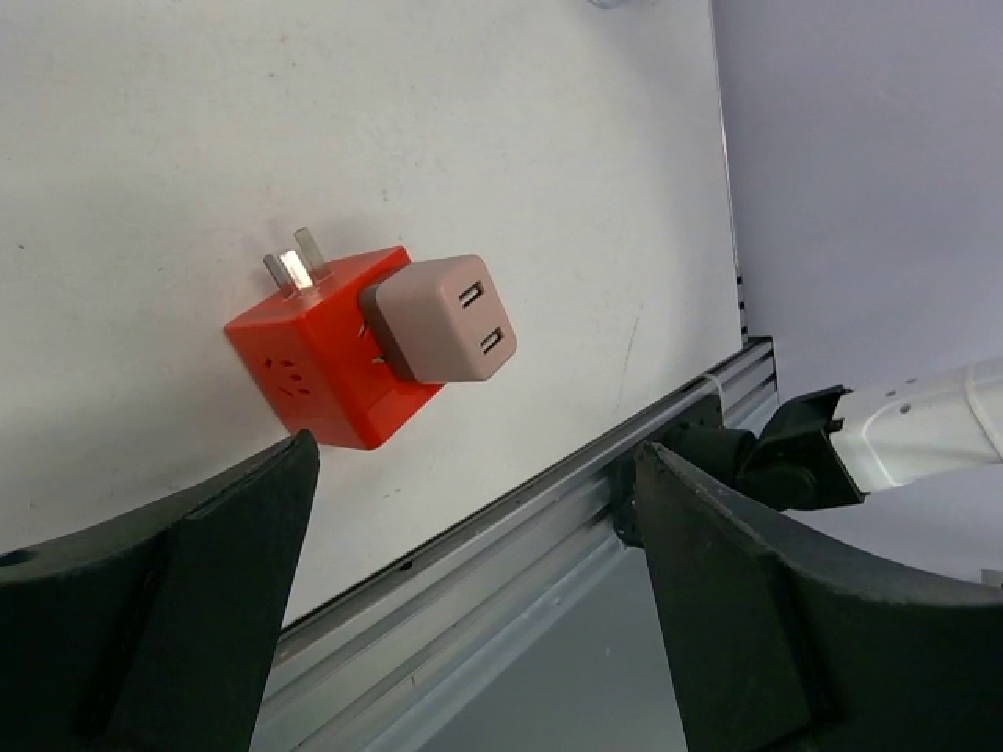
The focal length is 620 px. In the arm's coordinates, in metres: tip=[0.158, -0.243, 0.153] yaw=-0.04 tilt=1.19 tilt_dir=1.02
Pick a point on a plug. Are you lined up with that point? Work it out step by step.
Plug: pixel (436, 317)
Where the gripper would land if lowered straight down: (206, 435)
Offset right in the picture ~ 0.028 m
Offset up in the picture ~ 0.041 m
Picture right, in the arm's axes = (cos(yaw), sin(yaw)) = (cos(-0.04), sin(-0.04)) = (0.999, -0.040)
Picture up, in the arm's axes = (-sin(yaw), cos(yaw)) = (0.040, 0.999)
Move = offset right * picture right + offset up * picture up = 0.028 * (0.999, -0.040) + 0.041 * (0.040, 0.999) = (0.030, 0.040) m
Target = tip + move = (0.158, -0.243) + (0.030, 0.040) = (0.188, -0.203) m
Distance to move = sqrt(0.030**2 + 0.040**2) = 0.050 m
Lined up (within 0.02 m)? 0.050 >= 0.02, so no
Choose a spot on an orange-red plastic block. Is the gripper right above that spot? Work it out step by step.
Orange-red plastic block: pixel (307, 348)
Where the gripper would land if lowered straight down: (206, 435)
Offset right in the picture ~ 0.009 m
Offset up in the picture ~ 0.032 m
Picture right, in the arm's axes = (cos(yaw), sin(yaw)) = (cos(-0.04), sin(-0.04)) = (0.999, -0.040)
Picture up, in the arm's axes = (-sin(yaw), cos(yaw)) = (0.040, 0.999)
Move = offset right * picture right + offset up * picture up = 0.009 * (0.999, -0.040) + 0.032 * (0.040, 0.999) = (0.010, 0.032) m
Target = tip + move = (0.158, -0.243) + (0.010, 0.032) = (0.168, -0.211) m
Distance to move = sqrt(0.010**2 + 0.032**2) = 0.034 m
Lined up (within 0.02 m)? 0.034 >= 0.02, so no
